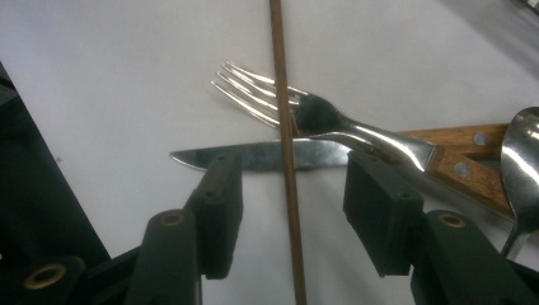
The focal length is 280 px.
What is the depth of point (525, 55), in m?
0.137
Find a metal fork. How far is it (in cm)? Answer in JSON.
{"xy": [322, 123], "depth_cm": 13.3}
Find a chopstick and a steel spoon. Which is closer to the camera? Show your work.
Chopstick: pixel (285, 118), depth ≈ 14.0 cm
Steel spoon: pixel (521, 139), depth ≈ 10.9 cm
Depths: 10.9 < 14.0
Closer: steel spoon
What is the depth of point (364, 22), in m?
0.151
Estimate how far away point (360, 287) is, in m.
0.120
